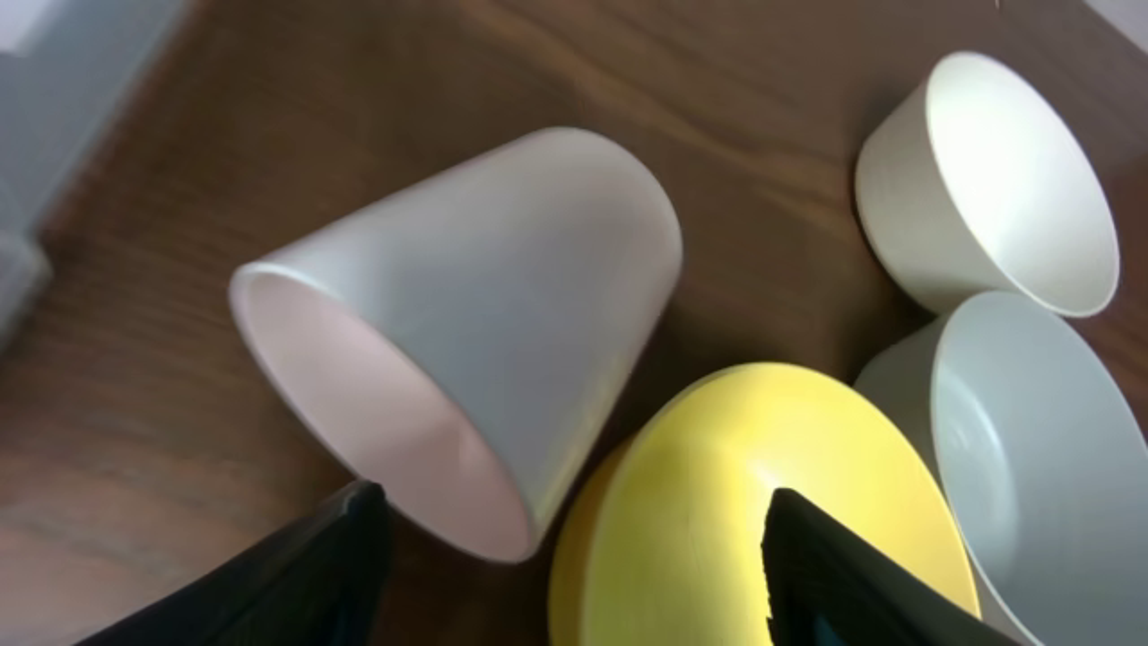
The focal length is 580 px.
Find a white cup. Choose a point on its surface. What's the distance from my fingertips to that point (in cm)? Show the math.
Where the fingertips would meet: at (567, 534), depth: about 9.5 cm
White cup: at (982, 205), depth: about 29.0 cm
Forward = object depth - fingertip depth = 29.0 - 9.5 = 19.5 cm
Right of the fingertips: about 20.8 cm
Down from the fingertips: about -9.3 cm
Total distance = sqrt(forward^2 + right^2 + down^2) = sqrt(19.5^2 + 20.8^2 + (-9.3)^2) = 30.0 cm
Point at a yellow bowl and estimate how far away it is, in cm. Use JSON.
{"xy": [766, 429], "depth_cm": 17.5}
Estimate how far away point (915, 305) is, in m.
0.26
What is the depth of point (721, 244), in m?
0.22
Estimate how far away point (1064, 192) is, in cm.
26.7
